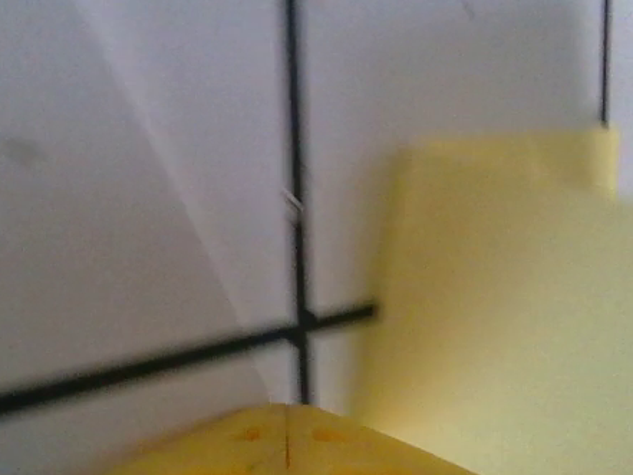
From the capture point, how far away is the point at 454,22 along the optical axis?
0.114 meters

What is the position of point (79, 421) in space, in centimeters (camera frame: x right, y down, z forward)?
(-3.2, 2.5, 7.5)

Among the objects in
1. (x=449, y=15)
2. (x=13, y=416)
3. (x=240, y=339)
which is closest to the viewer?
(x=13, y=416)

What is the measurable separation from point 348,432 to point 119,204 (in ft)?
0.148

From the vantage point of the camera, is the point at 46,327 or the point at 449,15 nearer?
the point at 46,327

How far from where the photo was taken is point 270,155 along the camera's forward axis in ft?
0.294

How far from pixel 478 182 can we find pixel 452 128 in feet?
0.043

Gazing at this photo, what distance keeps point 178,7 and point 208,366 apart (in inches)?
2.08

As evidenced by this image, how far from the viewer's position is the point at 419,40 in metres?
0.108

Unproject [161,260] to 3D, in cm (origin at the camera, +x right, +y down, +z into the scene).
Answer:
(-2.2, 0.3, 8.0)

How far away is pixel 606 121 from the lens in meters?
0.154

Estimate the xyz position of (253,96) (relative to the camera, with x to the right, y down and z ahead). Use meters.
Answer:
(-0.010, -0.022, 0.087)

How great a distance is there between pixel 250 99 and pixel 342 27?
2.3 cm

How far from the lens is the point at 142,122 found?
3.00 inches

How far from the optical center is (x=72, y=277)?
2.84 inches

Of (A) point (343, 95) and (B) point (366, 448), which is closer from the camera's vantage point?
(B) point (366, 448)

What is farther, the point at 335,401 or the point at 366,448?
the point at 335,401

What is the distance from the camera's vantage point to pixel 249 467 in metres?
0.071

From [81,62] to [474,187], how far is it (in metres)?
0.074

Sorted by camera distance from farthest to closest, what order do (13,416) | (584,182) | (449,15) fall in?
(584,182) → (449,15) → (13,416)

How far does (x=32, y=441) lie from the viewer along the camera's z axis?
0.071m

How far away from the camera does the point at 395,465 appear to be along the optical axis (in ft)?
0.240
